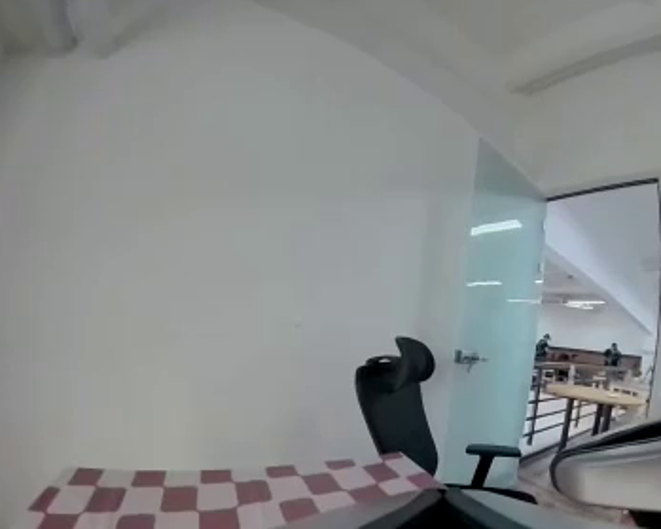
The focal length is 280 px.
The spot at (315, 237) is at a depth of 50.1 inches.
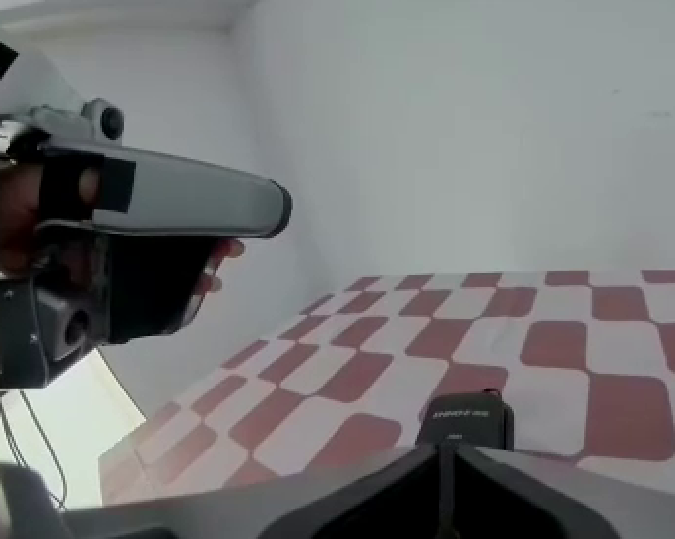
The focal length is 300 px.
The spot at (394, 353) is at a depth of 13.5 inches.
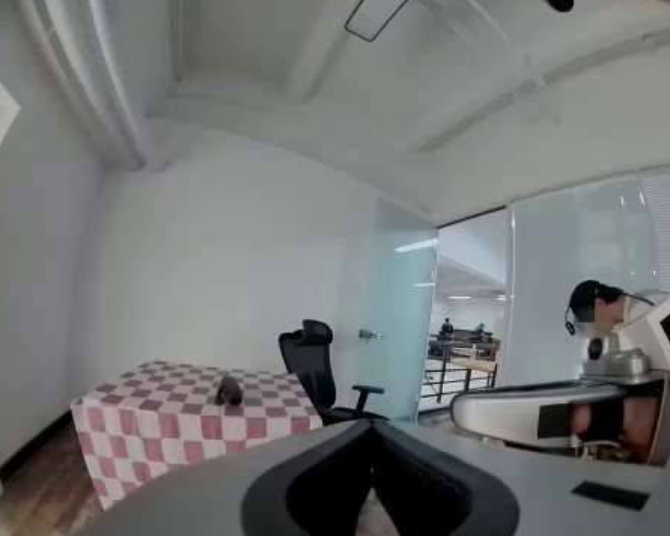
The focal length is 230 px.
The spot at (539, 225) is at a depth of 57.4 inches.
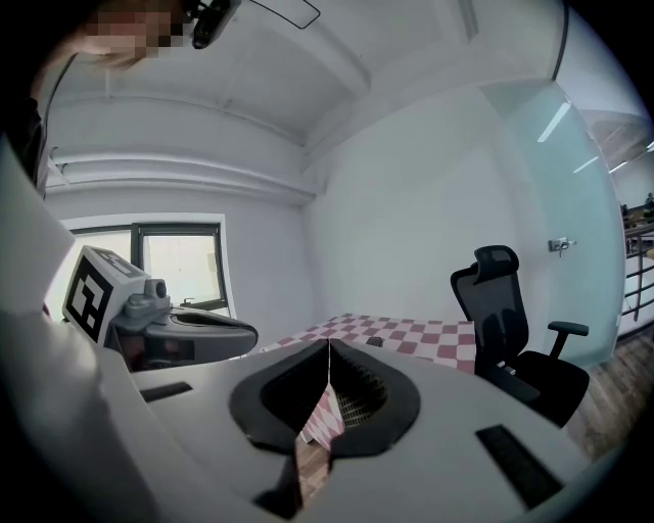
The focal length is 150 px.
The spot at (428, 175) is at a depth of 40.5 inches.
